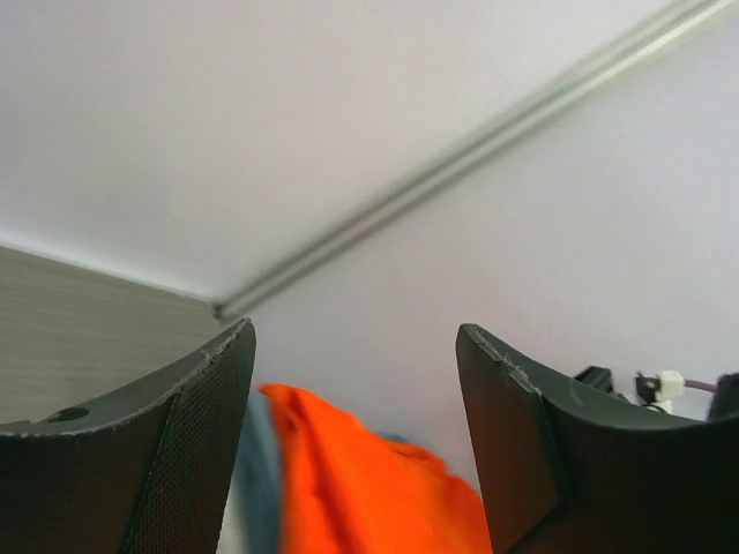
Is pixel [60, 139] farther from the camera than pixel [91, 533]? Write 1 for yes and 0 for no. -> 1
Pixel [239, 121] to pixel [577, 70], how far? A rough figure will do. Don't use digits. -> thirty-seven centimetres
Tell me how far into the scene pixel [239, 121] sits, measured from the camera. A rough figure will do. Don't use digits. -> thirty-seven centimetres
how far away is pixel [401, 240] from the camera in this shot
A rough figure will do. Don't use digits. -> fifty-six centimetres
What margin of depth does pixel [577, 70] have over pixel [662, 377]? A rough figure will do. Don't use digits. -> eight centimetres
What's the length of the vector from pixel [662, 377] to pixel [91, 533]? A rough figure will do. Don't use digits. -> forty-seven centimetres
